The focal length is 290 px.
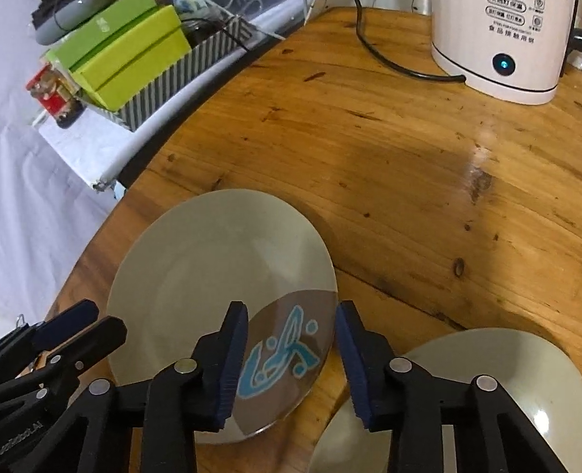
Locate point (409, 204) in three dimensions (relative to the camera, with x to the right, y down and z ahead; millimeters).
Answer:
(72, -19, 168)

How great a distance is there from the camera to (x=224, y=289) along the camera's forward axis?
0.166 m

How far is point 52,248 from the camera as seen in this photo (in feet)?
2.768

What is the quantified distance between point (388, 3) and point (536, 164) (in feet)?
1.204

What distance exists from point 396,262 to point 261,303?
7.7cm

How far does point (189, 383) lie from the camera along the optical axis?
7.1 cm

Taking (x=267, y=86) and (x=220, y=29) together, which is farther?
(x=220, y=29)

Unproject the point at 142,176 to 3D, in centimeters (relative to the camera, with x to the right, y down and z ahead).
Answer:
(-14.3, -5.7, 25.3)

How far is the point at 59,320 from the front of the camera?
15.1 centimetres

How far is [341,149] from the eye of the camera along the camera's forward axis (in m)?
0.202

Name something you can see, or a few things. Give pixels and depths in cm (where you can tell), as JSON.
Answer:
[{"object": "pale grey-green plate", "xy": [204, 272], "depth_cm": 17.4}, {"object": "blue fish motif", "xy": [280, 358], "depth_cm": 13.2}, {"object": "white electric kettle", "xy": [514, 5]}]

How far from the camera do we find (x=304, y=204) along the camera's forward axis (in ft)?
0.617

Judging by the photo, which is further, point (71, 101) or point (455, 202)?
point (71, 101)

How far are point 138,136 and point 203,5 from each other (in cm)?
23.7

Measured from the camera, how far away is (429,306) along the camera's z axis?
13.8cm

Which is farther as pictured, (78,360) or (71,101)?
(71,101)

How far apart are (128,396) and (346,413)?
8.9cm

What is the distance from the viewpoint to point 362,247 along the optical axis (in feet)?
0.538
